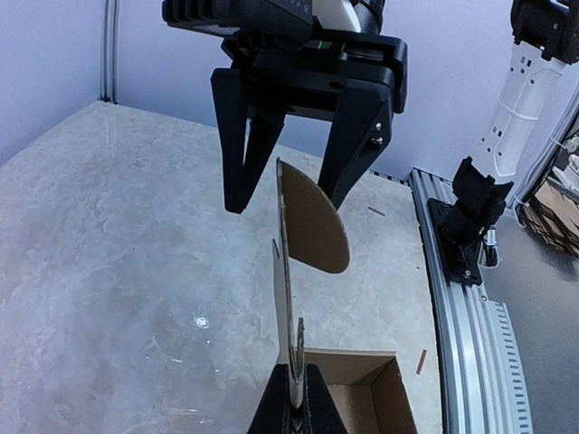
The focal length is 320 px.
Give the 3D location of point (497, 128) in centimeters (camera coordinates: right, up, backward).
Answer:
(27.4, 11.8, -35.2)

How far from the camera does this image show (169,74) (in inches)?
23.98

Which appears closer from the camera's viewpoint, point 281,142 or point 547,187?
point 281,142

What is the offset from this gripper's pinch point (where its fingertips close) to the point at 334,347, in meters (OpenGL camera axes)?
(0.045, -0.086, -0.221)

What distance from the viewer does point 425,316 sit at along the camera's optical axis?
0.37 m

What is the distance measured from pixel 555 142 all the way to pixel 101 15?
1.03 m

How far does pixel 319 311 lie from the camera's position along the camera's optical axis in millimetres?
346

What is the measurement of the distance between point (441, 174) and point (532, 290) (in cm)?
33.2

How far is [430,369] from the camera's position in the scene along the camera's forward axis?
1.027 ft

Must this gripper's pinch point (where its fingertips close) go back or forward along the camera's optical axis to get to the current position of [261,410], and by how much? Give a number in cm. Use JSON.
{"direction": "back", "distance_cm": 2.7}

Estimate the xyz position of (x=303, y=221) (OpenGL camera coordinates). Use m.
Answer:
(0.006, -0.002, -0.150)

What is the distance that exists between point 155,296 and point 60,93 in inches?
19.41

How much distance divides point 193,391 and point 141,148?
0.40 m

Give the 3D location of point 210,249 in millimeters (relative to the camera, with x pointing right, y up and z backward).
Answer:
(-96, -38, -376)

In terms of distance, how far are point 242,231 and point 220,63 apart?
38.0cm

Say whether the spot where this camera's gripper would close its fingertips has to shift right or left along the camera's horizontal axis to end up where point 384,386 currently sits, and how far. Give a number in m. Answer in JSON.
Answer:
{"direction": "right", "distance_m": 0.085}

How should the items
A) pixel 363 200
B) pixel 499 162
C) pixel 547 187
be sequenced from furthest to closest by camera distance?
pixel 547 187, pixel 363 200, pixel 499 162

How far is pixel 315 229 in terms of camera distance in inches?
5.95

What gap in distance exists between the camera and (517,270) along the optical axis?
1.597 feet

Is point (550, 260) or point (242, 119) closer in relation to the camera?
point (242, 119)

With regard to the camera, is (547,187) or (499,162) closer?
(499,162)

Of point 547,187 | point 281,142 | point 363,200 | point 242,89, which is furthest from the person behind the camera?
point 547,187

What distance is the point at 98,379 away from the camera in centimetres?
22.6

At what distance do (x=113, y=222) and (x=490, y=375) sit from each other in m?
0.52

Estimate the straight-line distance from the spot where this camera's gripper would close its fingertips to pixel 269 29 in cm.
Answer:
11.5

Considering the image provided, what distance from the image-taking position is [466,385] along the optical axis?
30.2 cm

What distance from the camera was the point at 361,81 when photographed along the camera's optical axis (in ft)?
0.44
